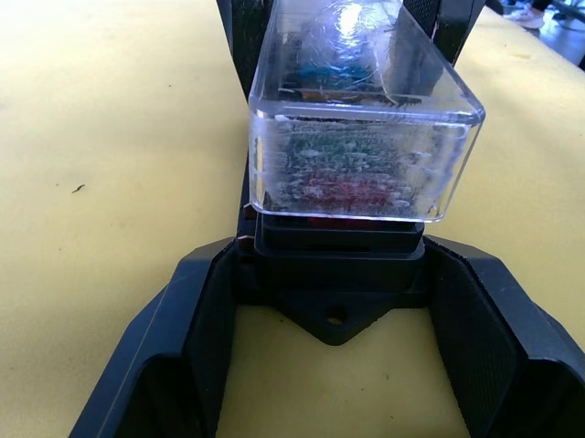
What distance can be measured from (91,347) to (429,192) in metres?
0.082

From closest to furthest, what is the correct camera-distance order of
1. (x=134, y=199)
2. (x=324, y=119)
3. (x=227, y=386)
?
1. (x=324, y=119)
2. (x=227, y=386)
3. (x=134, y=199)

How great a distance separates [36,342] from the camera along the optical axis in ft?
0.272

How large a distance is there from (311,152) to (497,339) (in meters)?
0.046

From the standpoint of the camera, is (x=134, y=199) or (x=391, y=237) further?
(x=134, y=199)

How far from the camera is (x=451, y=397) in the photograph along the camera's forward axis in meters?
0.080

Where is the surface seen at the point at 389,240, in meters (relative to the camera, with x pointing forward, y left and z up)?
(0.077, -0.021, -0.004)

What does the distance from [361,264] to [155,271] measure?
0.055 meters

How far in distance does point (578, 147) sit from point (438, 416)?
136 mm

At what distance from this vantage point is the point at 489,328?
0.208 ft

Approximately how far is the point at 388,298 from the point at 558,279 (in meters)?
0.057

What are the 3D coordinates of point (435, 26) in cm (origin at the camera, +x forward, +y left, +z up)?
(8.3, -3.4, 4.5)

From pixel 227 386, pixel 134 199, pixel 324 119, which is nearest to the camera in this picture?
pixel 324 119

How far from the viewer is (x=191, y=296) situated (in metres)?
0.065

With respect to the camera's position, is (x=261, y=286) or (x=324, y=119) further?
(x=261, y=286)

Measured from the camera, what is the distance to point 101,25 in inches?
9.60

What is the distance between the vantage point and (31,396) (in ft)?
0.246

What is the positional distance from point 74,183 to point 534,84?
229mm

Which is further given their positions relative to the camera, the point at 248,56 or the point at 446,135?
the point at 248,56

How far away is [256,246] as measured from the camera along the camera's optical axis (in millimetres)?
79

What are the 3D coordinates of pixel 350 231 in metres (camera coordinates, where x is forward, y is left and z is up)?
(0.075, -0.012, -0.002)

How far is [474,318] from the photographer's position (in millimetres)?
67

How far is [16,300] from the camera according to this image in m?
0.090
